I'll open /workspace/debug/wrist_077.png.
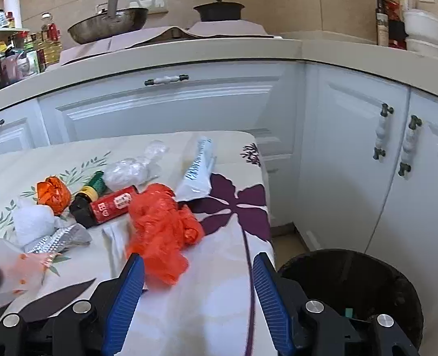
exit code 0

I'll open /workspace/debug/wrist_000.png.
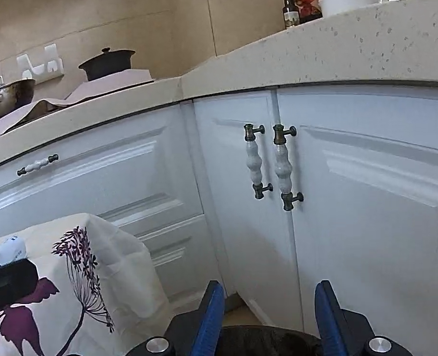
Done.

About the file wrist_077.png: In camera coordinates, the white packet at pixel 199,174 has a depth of 25 cm.
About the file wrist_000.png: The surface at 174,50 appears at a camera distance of 121 cm.
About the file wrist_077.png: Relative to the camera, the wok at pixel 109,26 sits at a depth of 67 cm.
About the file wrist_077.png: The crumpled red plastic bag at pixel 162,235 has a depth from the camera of 16 cm.
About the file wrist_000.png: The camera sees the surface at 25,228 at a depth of 64 cm.
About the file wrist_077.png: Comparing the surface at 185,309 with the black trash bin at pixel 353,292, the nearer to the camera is the surface at 185,309.
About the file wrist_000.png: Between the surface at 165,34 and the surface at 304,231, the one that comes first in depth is the surface at 304,231.
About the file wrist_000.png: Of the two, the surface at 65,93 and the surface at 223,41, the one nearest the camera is the surface at 223,41.
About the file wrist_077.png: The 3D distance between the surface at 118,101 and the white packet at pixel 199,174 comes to 50 cm.
